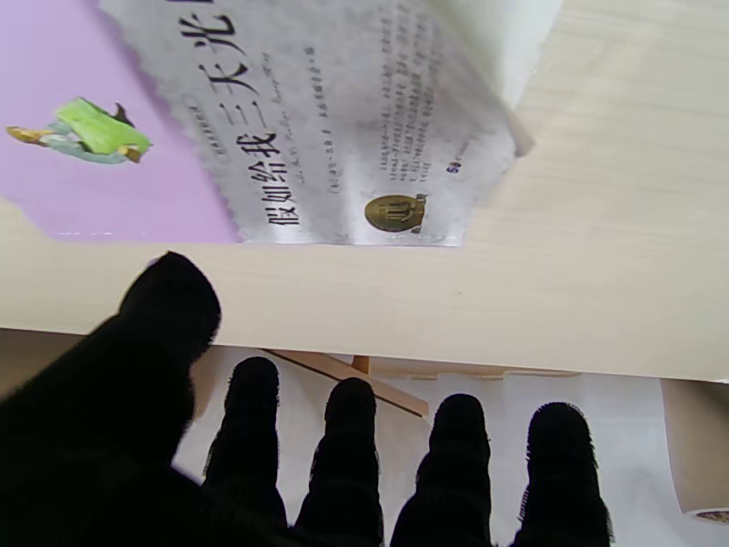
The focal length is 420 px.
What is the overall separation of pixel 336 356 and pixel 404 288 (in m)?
0.223

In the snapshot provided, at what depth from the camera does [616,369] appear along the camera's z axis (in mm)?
426

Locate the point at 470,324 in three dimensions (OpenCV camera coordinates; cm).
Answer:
(8.7, 4.2, 34.5)

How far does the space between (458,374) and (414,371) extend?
56 millimetres

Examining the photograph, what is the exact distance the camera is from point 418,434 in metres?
0.466

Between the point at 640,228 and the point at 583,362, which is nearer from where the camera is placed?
the point at 640,228

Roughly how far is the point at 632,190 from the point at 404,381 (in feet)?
1.147

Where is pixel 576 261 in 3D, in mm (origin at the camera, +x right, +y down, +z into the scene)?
(130, -7, 257)

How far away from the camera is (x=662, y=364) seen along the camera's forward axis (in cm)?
40.6

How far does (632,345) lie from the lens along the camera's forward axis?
36.7cm

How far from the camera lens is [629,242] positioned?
0.237 meters

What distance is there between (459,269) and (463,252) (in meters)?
0.019

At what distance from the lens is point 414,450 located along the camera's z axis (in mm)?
456

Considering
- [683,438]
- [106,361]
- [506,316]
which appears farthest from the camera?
[683,438]

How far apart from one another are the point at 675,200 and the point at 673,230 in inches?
1.07

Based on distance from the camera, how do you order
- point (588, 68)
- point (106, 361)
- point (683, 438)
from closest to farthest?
point (106, 361)
point (588, 68)
point (683, 438)

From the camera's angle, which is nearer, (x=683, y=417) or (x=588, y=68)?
(x=588, y=68)

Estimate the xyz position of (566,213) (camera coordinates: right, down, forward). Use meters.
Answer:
(0.104, -0.031, 0.219)

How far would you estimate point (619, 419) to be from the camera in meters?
0.490

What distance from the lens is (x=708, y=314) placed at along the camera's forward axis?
1.017 ft

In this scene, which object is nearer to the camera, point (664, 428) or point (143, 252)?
point (143, 252)

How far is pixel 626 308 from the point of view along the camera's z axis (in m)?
0.309
